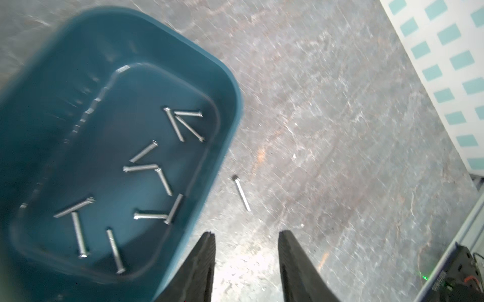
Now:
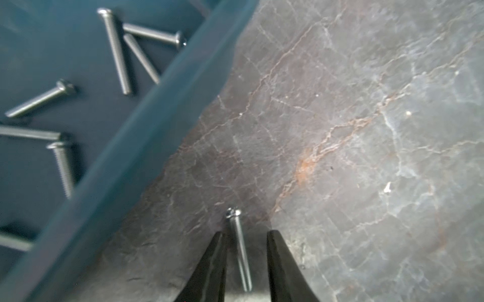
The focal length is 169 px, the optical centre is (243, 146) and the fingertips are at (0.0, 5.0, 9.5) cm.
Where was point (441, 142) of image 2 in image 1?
[310, 133]
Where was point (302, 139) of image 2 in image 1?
[257, 144]
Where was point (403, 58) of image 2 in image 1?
[290, 102]
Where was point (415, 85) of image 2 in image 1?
[296, 112]
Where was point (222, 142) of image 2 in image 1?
[225, 152]
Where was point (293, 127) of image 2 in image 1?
[252, 140]
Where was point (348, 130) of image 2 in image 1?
[274, 136]
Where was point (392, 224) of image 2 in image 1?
[299, 170]
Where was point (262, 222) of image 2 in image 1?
[248, 182]
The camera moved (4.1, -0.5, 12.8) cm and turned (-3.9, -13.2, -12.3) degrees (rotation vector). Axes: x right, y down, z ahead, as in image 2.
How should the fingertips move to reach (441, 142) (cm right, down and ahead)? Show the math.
Match in image 1: (310, 133)
Lens distortion: small
Corrected for the turn = (310, 133) rotated by (3.9, 13.2, 12.3) degrees = (364, 140)
Shift in x = 364 - 441 = -77 px
Pixels from centre = 364 - 243 = 121 px
Depth = (focal length * move right - pixels from centre * move ahead) / shift = (169 * 4.1 - 121 * 12.8) / (-77) = (692.9 - 1548.8) / (-77) = -855.9 / (-77) = 11.1 cm
Right of the camera = (x - centre x) * depth / focal length = (441 - 243) * 11.1 / 169 = 13.0 cm
Down from the camera = (y - centre y) * depth / focal length = (142 - 146) * 11.1 / 169 = -0.3 cm
From the fingertips = (right, down, depth) - fingertips = (13.0, -0.3, 11.1) - (0.0, 5.0, 9.5) = (13.0, -5.3, 1.6) cm
If I closed now, would that point be between the fingertips? no
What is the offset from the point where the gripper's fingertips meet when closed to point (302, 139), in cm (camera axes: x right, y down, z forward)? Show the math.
Match in image 1: (257, 144)
Lens distortion: small
Corrected for the turn = (257, 144) rotated by (3.9, 13.2, 12.3) degrees = (299, 140)
Shift in x = 299 - 302 = -3 px, too small to triangulate
Depth: about 10.3 cm
Right of the camera = (x - centre x) * depth / focal length = (302 - 243) * 10.3 / 169 = 3.6 cm
Down from the camera = (y - centre y) * depth / focal length = (139 - 146) * 10.3 / 169 = -0.4 cm
From the fingertips = (right, down, depth) - fingertips = (3.6, -0.4, 10.3) - (0.0, 5.0, 9.5) = (3.6, -5.4, 0.8) cm
If I closed now, would that point be between the fingertips? no
